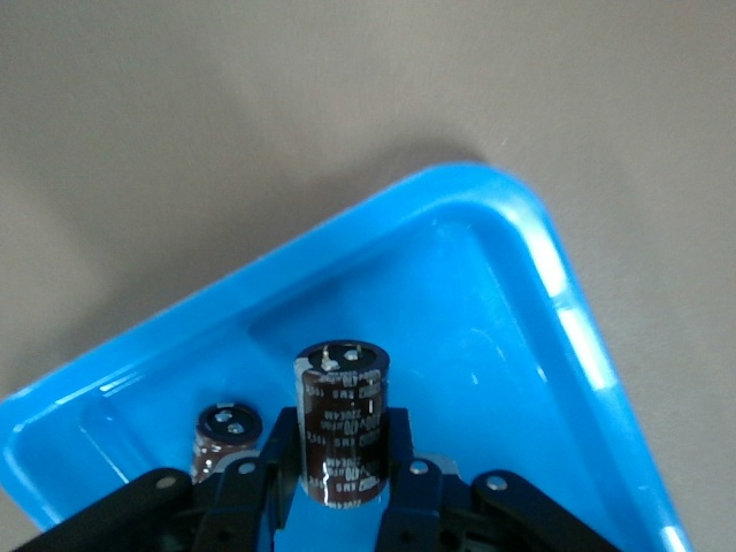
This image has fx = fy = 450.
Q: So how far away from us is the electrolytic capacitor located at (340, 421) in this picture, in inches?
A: 5.3
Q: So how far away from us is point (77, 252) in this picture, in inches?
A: 7.8
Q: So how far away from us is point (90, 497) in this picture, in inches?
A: 8.6
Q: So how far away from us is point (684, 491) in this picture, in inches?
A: 8.7
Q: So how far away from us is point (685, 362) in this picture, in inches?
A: 7.9
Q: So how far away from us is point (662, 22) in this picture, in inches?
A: 6.3
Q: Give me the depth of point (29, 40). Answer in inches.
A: 6.8
